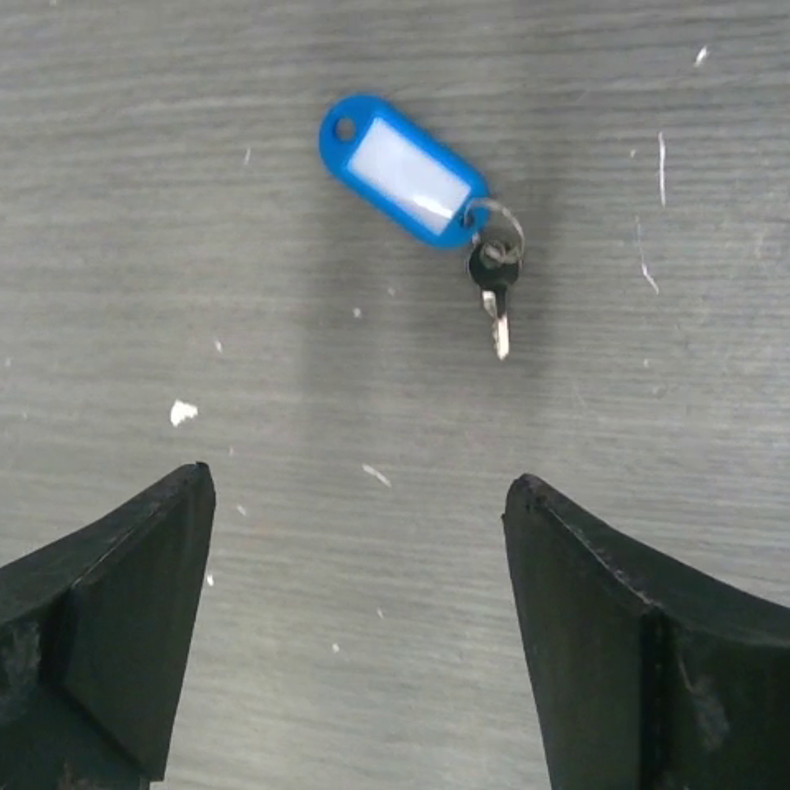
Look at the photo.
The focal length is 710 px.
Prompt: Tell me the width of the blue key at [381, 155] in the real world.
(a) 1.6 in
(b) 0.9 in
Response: (b) 0.9 in

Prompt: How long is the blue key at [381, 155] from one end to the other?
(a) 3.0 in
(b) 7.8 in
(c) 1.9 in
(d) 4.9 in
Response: (c) 1.9 in

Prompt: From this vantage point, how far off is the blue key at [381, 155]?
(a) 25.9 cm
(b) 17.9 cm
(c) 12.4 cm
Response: (b) 17.9 cm

